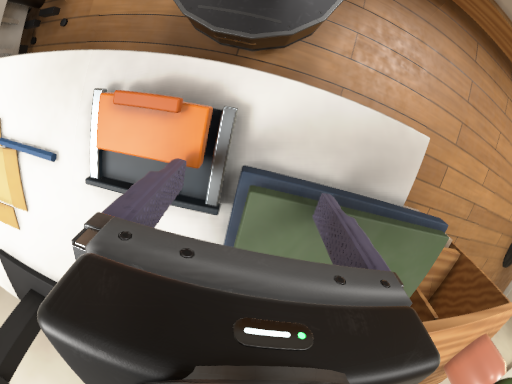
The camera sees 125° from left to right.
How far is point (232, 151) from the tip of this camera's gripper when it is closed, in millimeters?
54

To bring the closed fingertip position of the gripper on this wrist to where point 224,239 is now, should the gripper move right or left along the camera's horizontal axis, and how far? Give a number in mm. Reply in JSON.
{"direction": "left", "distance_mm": 33}

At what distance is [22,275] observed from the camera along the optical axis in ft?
0.933

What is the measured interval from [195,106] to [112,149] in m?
0.087

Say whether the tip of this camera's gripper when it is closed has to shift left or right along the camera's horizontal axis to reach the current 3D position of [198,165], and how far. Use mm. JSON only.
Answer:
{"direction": "left", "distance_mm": 45}

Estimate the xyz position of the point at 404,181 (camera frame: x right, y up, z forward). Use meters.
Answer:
(0.173, 0.012, 0.234)

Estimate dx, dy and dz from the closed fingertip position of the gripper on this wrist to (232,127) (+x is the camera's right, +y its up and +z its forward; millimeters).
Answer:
(-17, 53, 7)

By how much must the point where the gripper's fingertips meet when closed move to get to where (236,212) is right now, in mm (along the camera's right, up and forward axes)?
(-16, -21, 35)

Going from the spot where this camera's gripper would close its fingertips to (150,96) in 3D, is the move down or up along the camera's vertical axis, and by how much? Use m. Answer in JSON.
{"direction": "up", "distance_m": 0.071}

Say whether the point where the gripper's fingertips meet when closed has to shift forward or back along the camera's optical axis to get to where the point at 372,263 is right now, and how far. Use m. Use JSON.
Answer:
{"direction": "back", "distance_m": 0.082}

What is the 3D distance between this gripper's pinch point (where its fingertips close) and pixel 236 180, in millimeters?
50

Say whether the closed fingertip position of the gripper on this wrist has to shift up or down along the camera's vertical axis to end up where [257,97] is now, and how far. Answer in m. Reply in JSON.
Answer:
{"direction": "up", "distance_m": 0.084}

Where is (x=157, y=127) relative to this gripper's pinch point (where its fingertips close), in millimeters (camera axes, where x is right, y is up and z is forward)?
(-78, 51, -11)

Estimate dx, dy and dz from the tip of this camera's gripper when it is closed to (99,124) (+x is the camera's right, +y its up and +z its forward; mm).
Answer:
(-137, 59, -15)

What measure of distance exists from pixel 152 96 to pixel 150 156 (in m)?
0.052

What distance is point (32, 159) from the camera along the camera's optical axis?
213 mm

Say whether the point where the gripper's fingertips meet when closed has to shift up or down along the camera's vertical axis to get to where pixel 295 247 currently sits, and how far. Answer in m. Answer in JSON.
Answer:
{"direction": "down", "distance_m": 0.054}

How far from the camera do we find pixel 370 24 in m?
0.728

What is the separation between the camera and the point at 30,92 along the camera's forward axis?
0.179 metres

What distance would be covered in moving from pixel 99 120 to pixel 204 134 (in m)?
0.100
